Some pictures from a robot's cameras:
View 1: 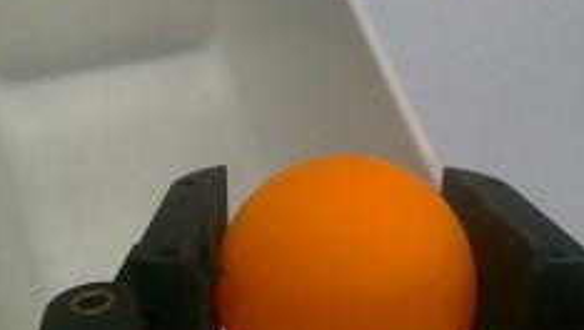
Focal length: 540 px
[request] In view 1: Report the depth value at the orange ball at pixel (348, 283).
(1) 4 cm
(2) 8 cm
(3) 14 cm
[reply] (2) 8 cm
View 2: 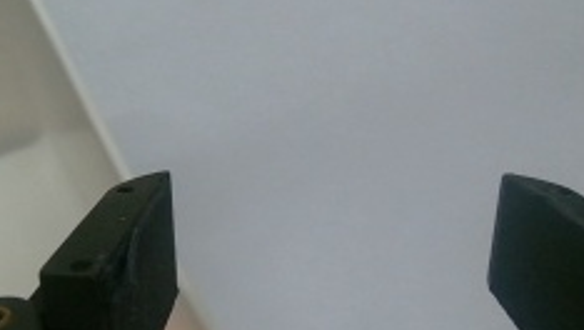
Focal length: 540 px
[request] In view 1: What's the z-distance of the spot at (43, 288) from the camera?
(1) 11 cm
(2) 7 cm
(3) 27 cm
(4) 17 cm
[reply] (4) 17 cm
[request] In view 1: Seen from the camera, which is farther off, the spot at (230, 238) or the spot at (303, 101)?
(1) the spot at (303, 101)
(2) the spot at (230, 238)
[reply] (1) the spot at (303, 101)
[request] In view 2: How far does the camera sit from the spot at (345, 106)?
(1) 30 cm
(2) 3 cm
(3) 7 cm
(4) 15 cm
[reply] (1) 30 cm
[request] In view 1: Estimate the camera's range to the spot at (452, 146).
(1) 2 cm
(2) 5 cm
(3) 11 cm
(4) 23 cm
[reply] (4) 23 cm
